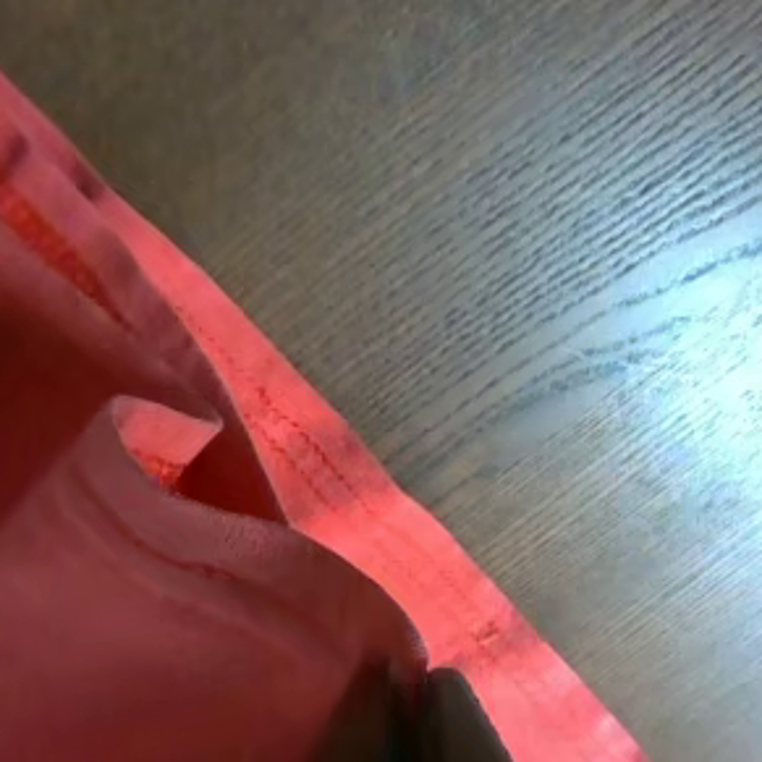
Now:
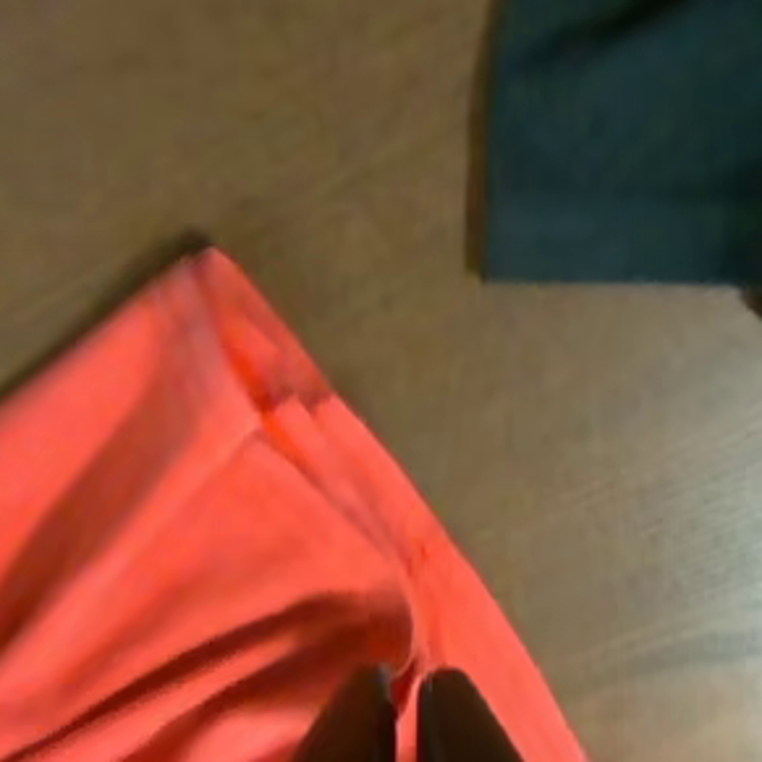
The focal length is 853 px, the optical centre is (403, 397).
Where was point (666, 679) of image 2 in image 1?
[539, 414]
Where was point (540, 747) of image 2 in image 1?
[405, 533]
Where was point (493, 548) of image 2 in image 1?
[295, 290]
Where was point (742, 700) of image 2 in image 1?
[627, 419]
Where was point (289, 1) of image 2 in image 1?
out of view
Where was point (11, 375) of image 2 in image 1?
out of view
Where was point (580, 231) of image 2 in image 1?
out of view
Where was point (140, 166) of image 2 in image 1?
out of view
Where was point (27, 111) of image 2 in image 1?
out of view
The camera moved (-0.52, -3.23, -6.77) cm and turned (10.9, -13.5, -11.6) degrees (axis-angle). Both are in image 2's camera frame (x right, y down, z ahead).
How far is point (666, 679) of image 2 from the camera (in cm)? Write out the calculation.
Match in image 1: (539, 414)
Lens distortion: small
With the camera's turn undone = (539, 414) rotated by (-10.9, 13.5, 11.6) degrees = (739, 637)
Parallax in x = 739 - 666 = 73 px
Pixels from centre = 739 - 403 = 336 px
Depth = (focal length * move right - pixels from centre * move ahead) / parallax = (853 * (-0.52) - 336 * (-6.77)) / 73 = (-443.56 - (-2274.72)) / 73 = 1831.16 / 73 = 25.1 cm
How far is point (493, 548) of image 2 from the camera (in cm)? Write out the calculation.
Match in image 1: (295, 290)
Lens distortion: small
With the camera's turn undone = (295, 290) rotated by (-10.9, 13.5, 11.6) degrees = (503, 454)
Parallax in y = 454 - 548 = -94 px
Pixels from centre = 454 - 397 = 57 px
Depth = (focal length * move down - pixels from centre * move ahead) / parallax = (853 * (-3.23) - 57 * (-6.77)) / (-94) = (-2755.19 - (-385.89)) / (-94) = -2369.3 / (-94) = 25.2 cm
